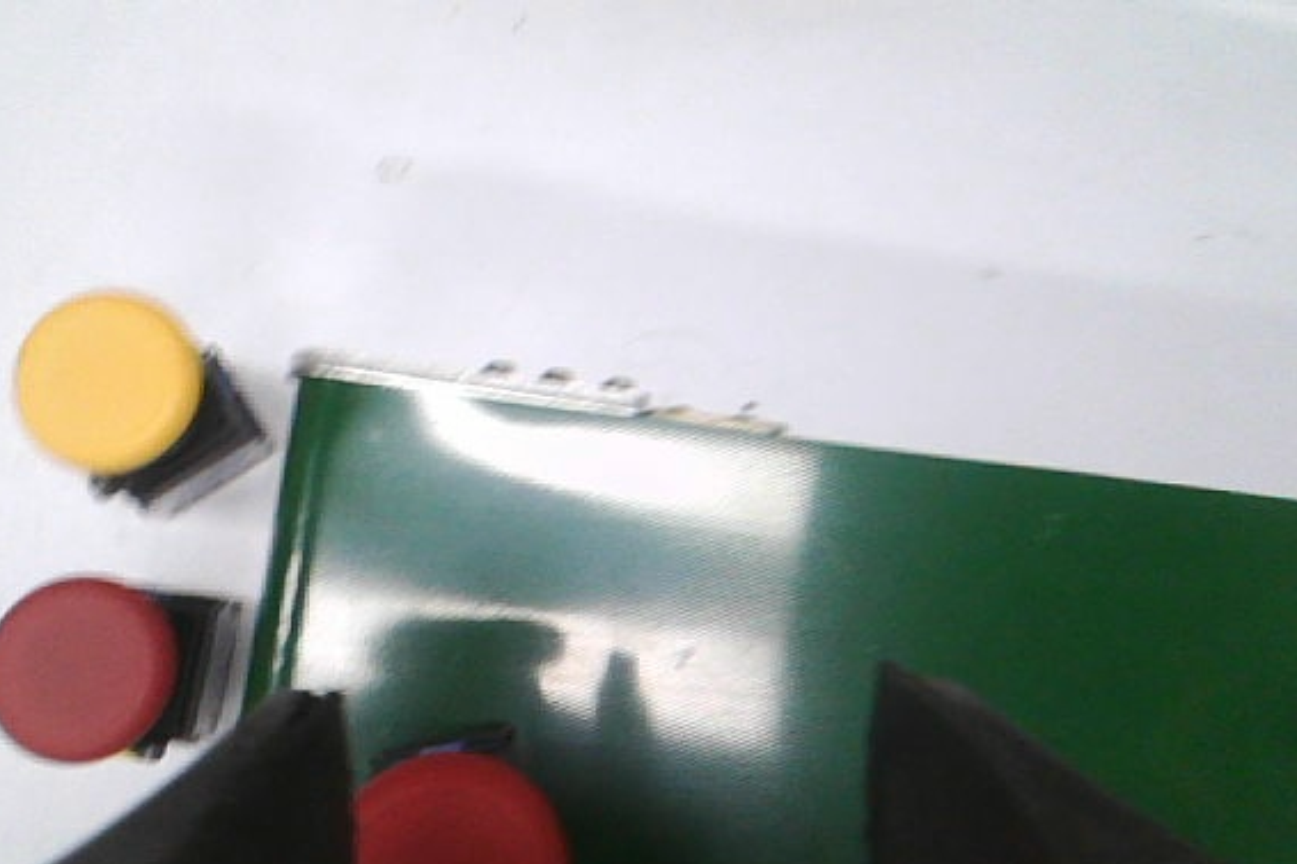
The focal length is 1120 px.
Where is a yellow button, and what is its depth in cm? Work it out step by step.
Location: (111, 376)
Endpoints: (44, 445), (173, 315)
Span in pixels = √((173 - 44)² + (445 - 315)²) = 183 px
Physical span ≈ 3.8 cm
Depth = focal length · physical span / span in pixels = 1120 · 3.8 / 183 = 23.3 cm
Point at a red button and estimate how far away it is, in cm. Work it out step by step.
Location: (81, 665)
Endpoints: (81, 578), (81, 759)
Span in pixels = 759 - 578 = 181 px
Physical span ≈ 3.7 cm
Depth = focal length · physical span / span in pixels = 1120 · 3.7 / 181 = 22.9 cm
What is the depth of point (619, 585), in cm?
25.0
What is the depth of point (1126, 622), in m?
0.260
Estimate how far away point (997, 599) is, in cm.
25.7
